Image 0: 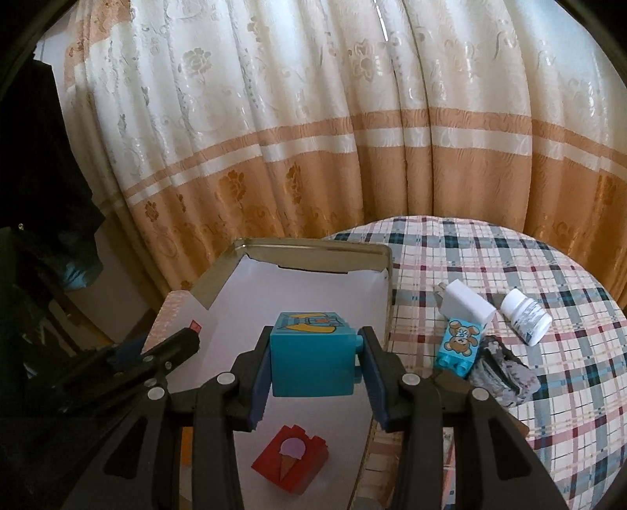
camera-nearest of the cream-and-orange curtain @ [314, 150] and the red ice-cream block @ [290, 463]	The red ice-cream block.
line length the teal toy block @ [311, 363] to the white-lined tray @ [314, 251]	19.5 centimeters.
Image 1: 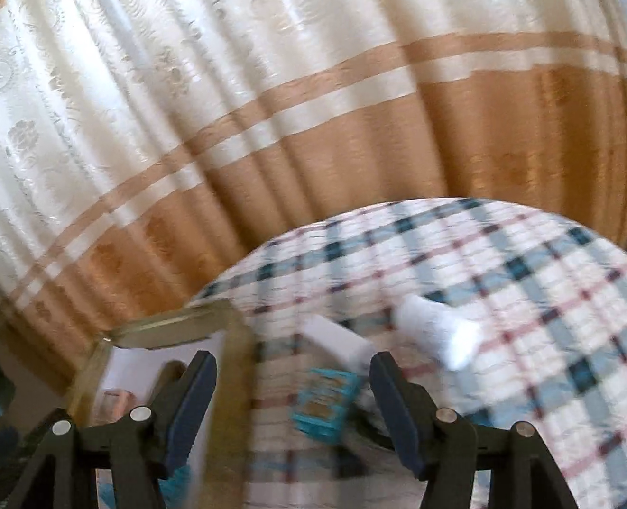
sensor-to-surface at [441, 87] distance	31.8 centimeters.
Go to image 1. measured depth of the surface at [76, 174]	42.7 centimeters.
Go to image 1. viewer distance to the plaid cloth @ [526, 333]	16.0 centimeters.
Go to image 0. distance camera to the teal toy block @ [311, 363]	9.9 centimeters.
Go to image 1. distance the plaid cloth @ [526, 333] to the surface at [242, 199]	38.8 centimeters.
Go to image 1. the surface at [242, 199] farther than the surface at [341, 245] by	10.2 centimeters.
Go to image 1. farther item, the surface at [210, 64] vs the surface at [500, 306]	The surface at [210, 64].
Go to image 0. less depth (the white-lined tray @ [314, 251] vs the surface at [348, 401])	The surface at [348, 401].
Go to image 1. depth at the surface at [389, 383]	9.0 centimeters.
